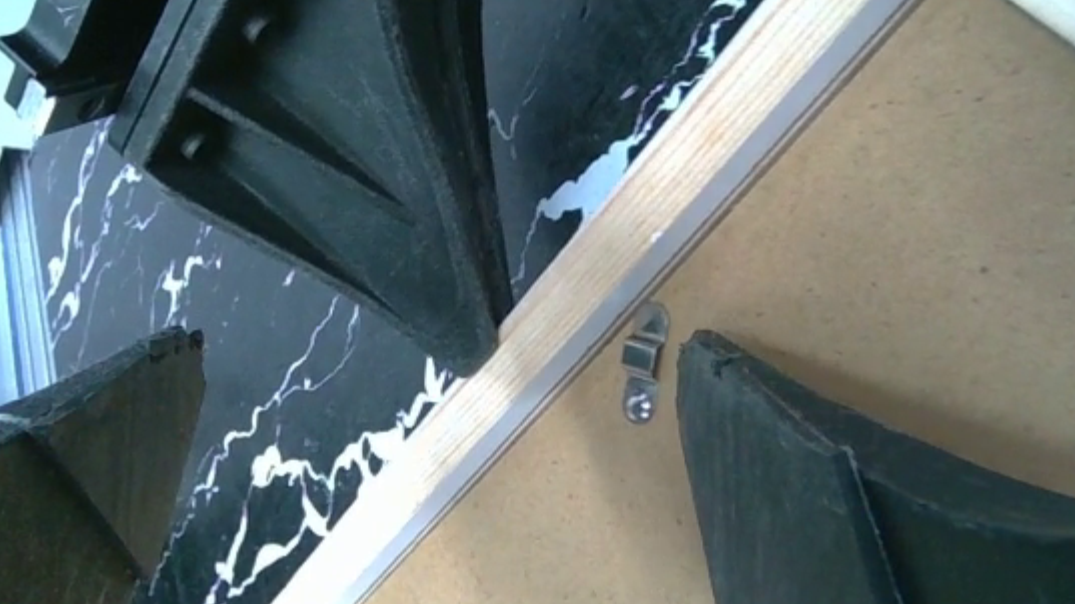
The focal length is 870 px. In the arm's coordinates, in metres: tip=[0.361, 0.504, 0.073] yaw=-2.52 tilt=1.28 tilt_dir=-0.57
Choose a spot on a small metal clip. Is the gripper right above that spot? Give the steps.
Small metal clip: at (643, 345)
Going straight down, the gripper lands at: (572, 356)
Offset right in the image ≈ 0.016 m
Offset up in the image ≈ 0.001 m
Image right, in the arm's axes = (cos(yaw), sin(yaw)) = (cos(-2.52), sin(-2.52)) = (-0.813, -0.582)
Image up, in the arm's axes = (-sin(yaw), cos(yaw)) = (0.582, -0.813)
Move = offset right × image right + offset up × image up = 0.016 × (-0.813, -0.582) + 0.001 × (0.582, -0.813) = (-0.012, -0.010) m
Goal = tip + move = (0.361, 0.504) + (-0.012, -0.010) = (0.349, 0.494) m
Length of the move = √((-0.012)² + (-0.010)²) = 0.016 m
Lined up (within 0.02 m)? 0.016 < 0.02, so yes
